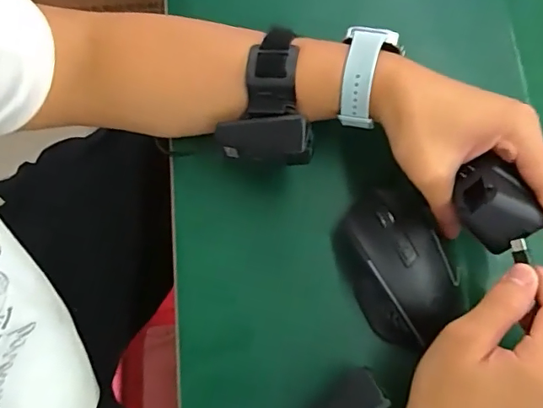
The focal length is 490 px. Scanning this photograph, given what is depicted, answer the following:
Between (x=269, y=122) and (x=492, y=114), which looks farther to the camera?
(x=269, y=122)

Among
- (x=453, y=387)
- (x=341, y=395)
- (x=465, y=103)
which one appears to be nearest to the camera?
(x=453, y=387)

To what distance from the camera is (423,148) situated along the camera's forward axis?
313mm

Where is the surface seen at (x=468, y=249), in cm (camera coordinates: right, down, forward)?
(14.2, 3.3, 35.4)

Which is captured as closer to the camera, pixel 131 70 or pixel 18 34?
pixel 18 34

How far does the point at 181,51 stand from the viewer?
14.19 inches

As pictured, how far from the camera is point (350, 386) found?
345 millimetres

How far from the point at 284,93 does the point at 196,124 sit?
0.250 ft

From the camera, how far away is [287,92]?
349 mm

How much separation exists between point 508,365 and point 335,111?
0.646 ft

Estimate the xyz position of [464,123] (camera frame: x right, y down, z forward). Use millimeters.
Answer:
(121, -50, 307)

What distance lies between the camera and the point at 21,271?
0.345 meters

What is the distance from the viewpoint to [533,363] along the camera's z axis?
264 mm

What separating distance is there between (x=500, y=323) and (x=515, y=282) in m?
0.028

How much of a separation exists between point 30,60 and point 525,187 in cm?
32.0

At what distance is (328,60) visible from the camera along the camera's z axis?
1.149ft

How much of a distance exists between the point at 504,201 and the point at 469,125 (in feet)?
0.174

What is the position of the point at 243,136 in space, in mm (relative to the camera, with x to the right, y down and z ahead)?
(-20, -49, 352)

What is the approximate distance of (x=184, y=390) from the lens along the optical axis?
35.7 centimetres

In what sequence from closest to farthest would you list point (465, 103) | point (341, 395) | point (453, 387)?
point (453, 387), point (465, 103), point (341, 395)

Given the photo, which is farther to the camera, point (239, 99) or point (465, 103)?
point (239, 99)

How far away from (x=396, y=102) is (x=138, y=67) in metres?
0.188

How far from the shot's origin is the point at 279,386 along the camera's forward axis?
0.354 m
